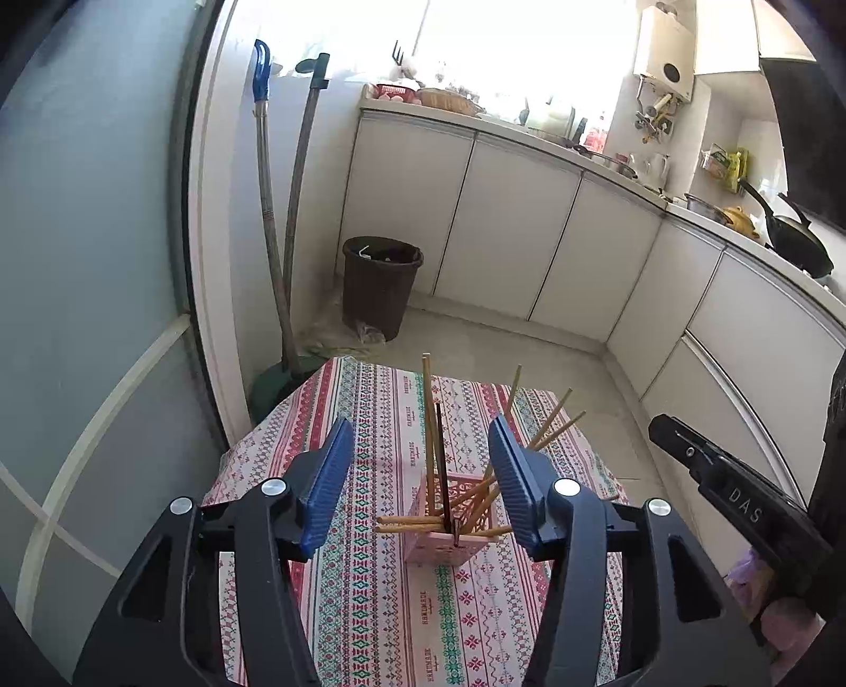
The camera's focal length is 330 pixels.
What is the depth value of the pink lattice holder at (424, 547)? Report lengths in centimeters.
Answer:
27.6 cm
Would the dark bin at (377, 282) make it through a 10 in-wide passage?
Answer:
yep
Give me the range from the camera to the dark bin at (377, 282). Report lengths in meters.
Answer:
0.949 m
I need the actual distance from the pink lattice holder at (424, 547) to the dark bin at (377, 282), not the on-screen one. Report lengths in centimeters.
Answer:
78.6 cm
